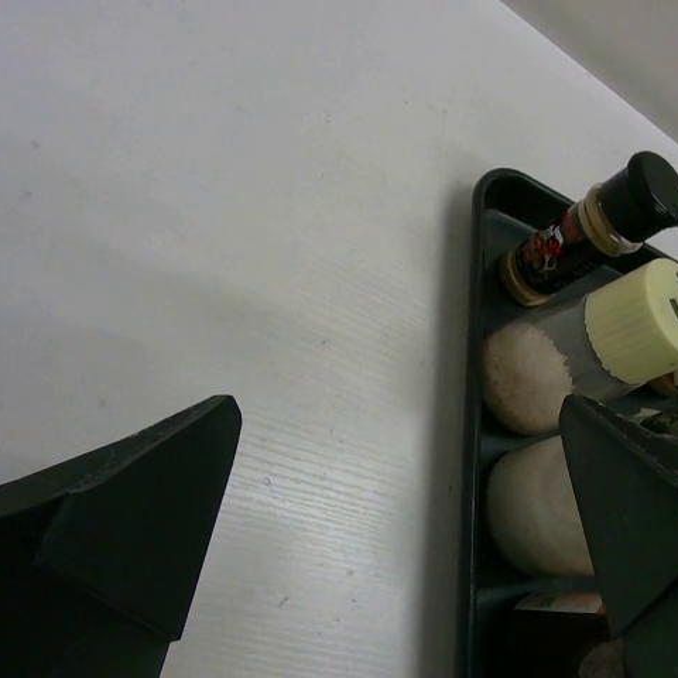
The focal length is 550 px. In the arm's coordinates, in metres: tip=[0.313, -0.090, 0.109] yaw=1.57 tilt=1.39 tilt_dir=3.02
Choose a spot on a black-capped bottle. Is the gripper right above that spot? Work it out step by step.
Black-capped bottle: at (643, 201)
Where the gripper would land: (272, 479)
Offset right in the image: about 0.127 m
Offset up in the image: about 0.125 m
Image right, in the arm's axes = (cos(yaw), sin(yaw)) = (cos(1.57), sin(1.57)) = (0.001, 1.000)
Image up, in the arm's axes = (-sin(yaw), cos(yaw)) = (-1.000, 0.001)
Move = offset right * image right + offset up * image up = 0.127 * (0.001, 1.000) + 0.125 * (-1.000, 0.001) = (-0.125, 0.127) m
New position = tip + move = (0.313, -0.090) + (-0.125, 0.127) = (0.188, 0.037) m
Length of the move = sqrt((-0.125)^2 + 0.127^2) = 0.178 m
Lined up (within 0.02 m)? 0.178 >= 0.02, so no
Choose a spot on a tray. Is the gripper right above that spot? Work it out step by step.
Tray: at (514, 205)
Where the gripper would land: (272, 479)
Offset right in the image: about 0.133 m
Offset up in the image: about 0.190 m
Image right, in the arm's axes = (cos(yaw), sin(yaw)) = (cos(1.57), sin(1.57)) = (0.001, 1.000)
Image up, in the arm's axes = (-sin(yaw), cos(yaw)) = (-1.000, 0.001)
Move = offset right * image right + offset up * image up = 0.133 * (0.001, 1.000) + 0.190 * (-1.000, 0.001) = (-0.190, 0.133) m
New position = tip + move = (0.313, -0.090) + (-0.190, 0.133) = (0.123, 0.043) m
Length of the move = sqrt((-0.190)^2 + 0.133^2) = 0.232 m
Lined up (within 0.02 m)? 0.232 >= 0.02, so no
